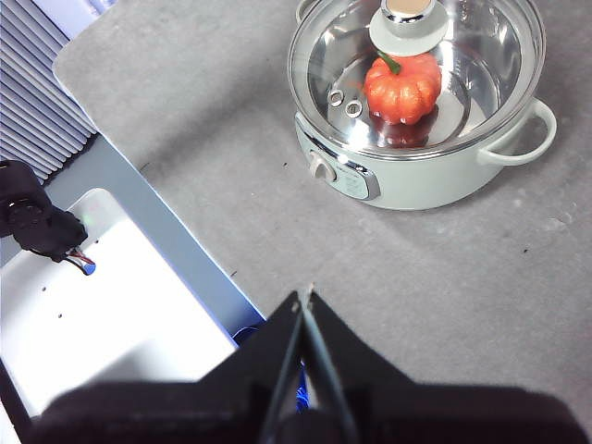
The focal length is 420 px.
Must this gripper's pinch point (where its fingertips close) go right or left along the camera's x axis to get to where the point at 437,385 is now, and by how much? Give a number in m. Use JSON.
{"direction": "right", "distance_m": 0.019}

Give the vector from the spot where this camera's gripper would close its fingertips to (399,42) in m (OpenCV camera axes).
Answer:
(0.087, -0.188, 0.245)

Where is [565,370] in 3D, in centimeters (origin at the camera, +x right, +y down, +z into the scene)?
(24.9, 14.3, 39.8)

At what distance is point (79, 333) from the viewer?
1.711 feet

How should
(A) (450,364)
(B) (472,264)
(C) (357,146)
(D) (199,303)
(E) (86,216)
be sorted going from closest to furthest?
(C) (357,146)
(A) (450,364)
(B) (472,264)
(D) (199,303)
(E) (86,216)

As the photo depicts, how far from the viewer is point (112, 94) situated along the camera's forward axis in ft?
2.196

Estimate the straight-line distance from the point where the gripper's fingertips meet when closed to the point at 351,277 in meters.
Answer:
0.351

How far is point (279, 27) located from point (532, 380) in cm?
57.2

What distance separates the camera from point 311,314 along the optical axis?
11.0cm

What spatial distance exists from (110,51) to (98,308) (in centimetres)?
44.1

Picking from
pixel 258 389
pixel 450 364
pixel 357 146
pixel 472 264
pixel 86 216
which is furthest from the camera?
pixel 86 216

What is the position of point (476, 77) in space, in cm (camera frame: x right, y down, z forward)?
(19.9, -16.5, 48.0)

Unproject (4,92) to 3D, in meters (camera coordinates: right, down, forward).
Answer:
(-0.957, -0.409, 1.333)

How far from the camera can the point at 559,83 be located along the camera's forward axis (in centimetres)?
50.7

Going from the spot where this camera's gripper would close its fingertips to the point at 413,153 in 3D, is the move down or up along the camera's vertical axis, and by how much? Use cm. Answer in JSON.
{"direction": "up", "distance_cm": 8.6}

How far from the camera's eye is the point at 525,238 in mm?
450

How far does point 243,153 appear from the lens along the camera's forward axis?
0.573m

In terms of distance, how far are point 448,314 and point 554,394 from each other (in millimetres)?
116

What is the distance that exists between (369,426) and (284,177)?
1.620ft

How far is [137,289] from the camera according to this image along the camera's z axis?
1.729ft

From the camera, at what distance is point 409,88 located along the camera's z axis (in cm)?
43.1

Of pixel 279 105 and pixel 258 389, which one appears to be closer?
pixel 258 389

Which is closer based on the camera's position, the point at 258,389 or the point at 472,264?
the point at 258,389

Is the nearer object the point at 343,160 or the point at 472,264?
the point at 343,160

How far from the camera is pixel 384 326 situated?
451mm

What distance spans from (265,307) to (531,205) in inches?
12.56

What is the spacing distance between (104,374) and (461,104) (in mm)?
529
